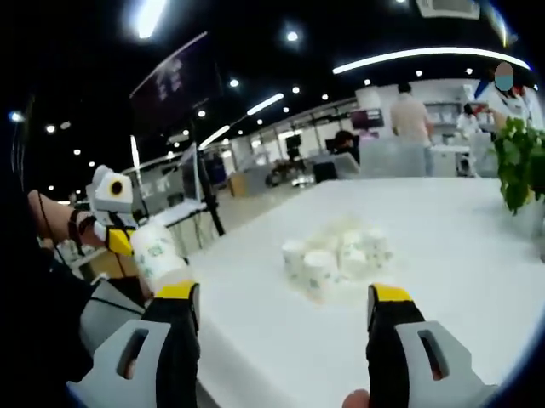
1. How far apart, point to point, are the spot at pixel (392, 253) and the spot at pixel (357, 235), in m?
0.09 m
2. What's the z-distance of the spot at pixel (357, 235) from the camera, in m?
0.35 m
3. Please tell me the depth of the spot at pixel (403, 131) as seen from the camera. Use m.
1.74 m
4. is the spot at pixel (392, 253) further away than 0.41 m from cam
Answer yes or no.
no
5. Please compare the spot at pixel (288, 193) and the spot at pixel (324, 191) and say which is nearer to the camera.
the spot at pixel (324, 191)
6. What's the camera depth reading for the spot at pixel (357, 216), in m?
0.41 m
